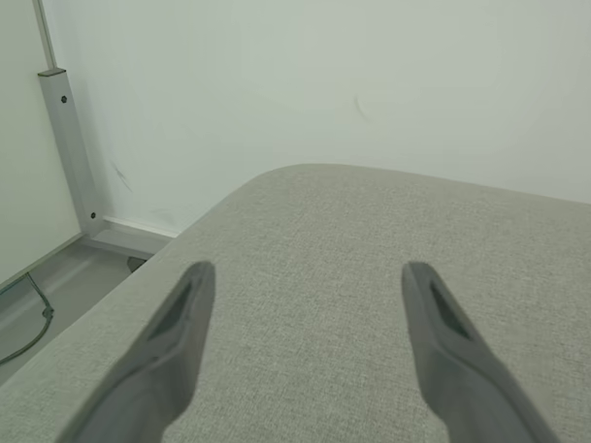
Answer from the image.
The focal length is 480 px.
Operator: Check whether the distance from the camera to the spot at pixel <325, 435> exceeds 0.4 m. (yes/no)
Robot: no
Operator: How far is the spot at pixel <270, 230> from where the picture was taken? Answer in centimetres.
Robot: It's 39 cm away.
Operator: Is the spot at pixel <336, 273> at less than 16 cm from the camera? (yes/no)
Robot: no
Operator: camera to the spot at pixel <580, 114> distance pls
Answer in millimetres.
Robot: Its depth is about 544 mm.
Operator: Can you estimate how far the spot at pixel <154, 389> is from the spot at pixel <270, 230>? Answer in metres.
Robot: 0.31 m or so.
